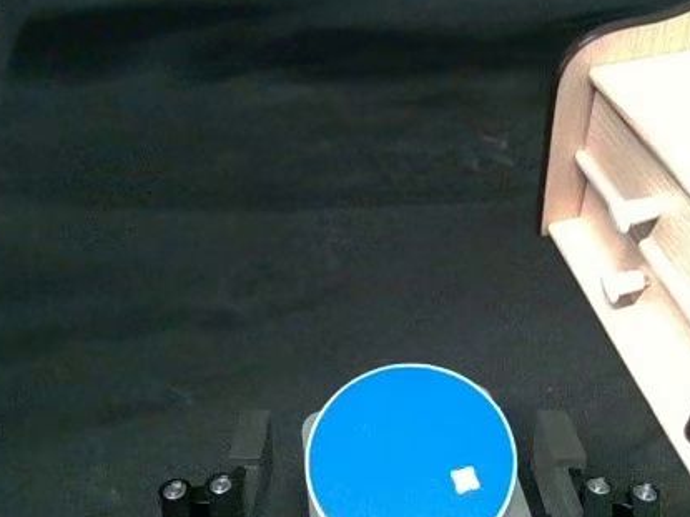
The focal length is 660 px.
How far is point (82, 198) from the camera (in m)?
0.336
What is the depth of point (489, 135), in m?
0.348
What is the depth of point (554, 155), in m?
0.260
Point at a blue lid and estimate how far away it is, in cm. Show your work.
Location: (413, 457)
Edge pixels: (306, 462), (516, 462)
Apparent size = 516 - 306 = 210 px
Physical size ~ 5.3 cm
Depth = focal length * physical size / apparent size = 660 * 5.3 / 210 = 16.7 cm
